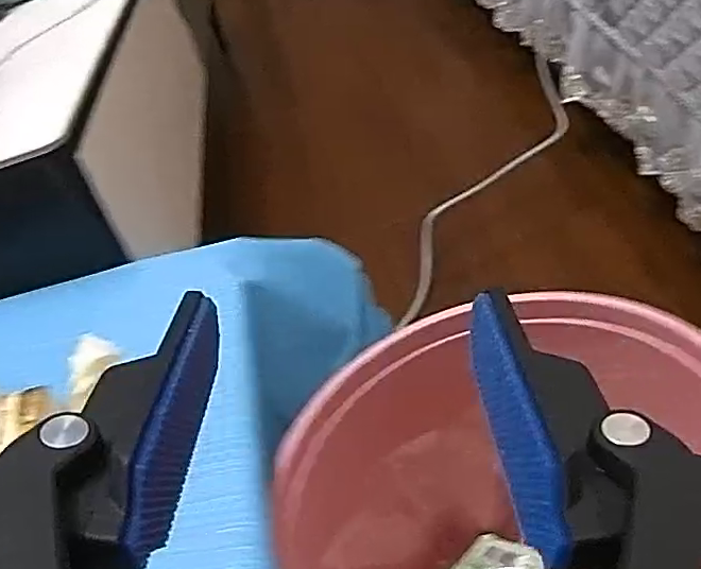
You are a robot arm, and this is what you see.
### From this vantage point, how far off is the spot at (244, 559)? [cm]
Approximately 25.6 cm.

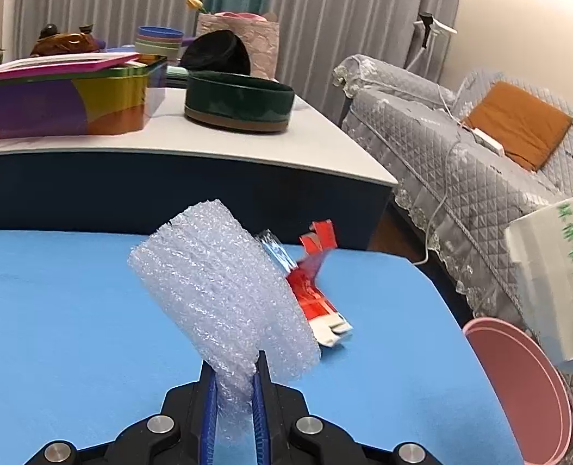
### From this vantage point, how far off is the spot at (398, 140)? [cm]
Approximately 123.9 cm.

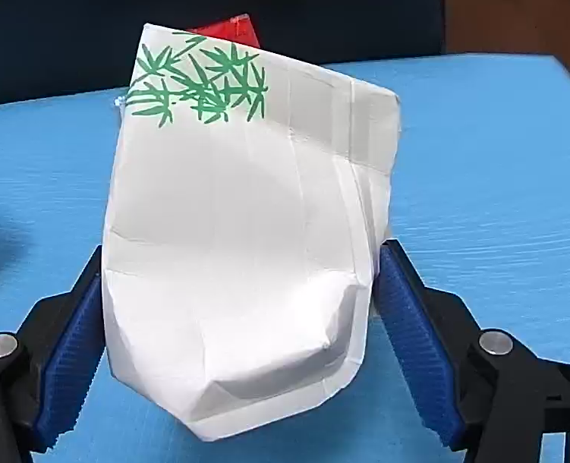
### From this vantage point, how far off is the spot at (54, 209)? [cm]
Approximately 24.0 cm.

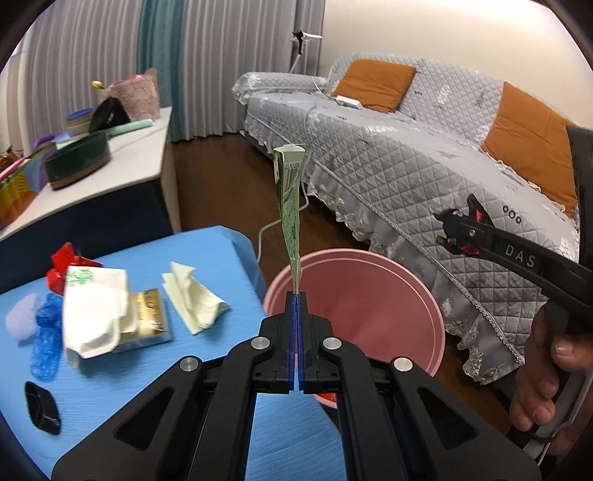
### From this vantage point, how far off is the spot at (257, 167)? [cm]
Approximately 132.5 cm.

